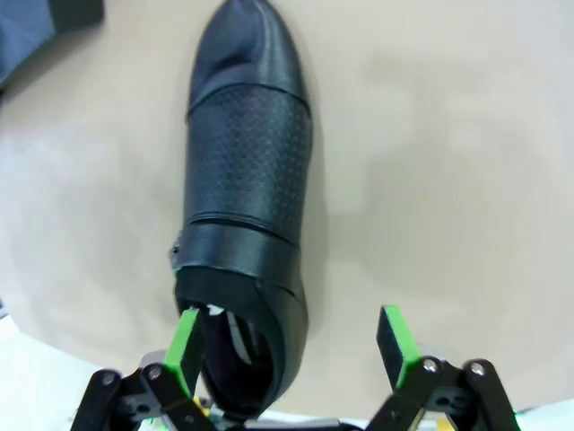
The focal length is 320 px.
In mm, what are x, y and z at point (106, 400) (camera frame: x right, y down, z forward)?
(-55, 54, 77)

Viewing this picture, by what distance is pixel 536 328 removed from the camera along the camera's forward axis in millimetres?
210

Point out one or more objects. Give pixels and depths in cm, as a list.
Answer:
- shoe [247,171]: 16.2 cm

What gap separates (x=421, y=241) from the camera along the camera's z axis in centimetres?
21.5

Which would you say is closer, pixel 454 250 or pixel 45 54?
pixel 454 250

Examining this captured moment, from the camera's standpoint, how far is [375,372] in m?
0.265

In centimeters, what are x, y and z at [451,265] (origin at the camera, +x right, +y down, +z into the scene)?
(11.9, 3.2, 21.5)

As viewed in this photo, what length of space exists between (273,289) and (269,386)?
7.3 cm

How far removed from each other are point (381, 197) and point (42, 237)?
1.304 feet

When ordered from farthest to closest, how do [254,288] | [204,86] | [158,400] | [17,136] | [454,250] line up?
[17,136] → [454,250] → [204,86] → [254,288] → [158,400]

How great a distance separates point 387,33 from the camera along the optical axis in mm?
175

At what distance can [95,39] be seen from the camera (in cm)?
22.5

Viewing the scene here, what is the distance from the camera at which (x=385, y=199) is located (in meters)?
0.213

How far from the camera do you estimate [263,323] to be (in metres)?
0.155

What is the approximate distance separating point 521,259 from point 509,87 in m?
0.123

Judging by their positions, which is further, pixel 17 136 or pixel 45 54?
pixel 17 136

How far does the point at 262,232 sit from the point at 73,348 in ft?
1.477

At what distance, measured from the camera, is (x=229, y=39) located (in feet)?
0.568
